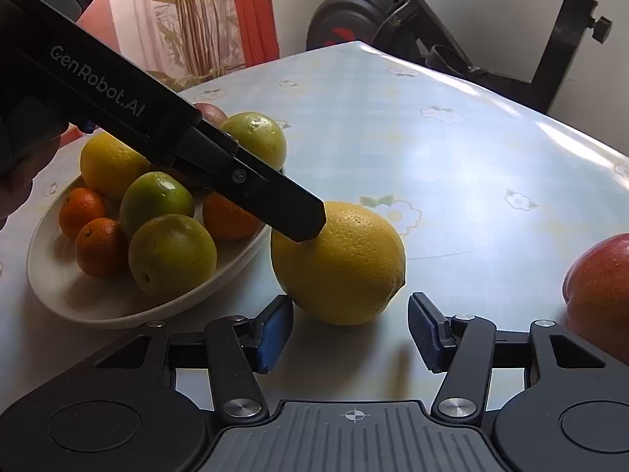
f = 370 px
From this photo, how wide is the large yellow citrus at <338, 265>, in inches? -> Close to 1.9 inches.
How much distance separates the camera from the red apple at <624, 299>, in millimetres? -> The camera is 117 millimetres from the red apple at <624, 299>.
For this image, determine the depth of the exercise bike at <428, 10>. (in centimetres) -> It's about 77.8 centimetres away.
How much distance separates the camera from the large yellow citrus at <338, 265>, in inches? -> About 5.0 inches.
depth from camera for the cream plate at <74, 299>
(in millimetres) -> That's 175 millimetres.
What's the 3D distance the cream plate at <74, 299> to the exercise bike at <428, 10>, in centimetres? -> 89.4 centimetres or so.
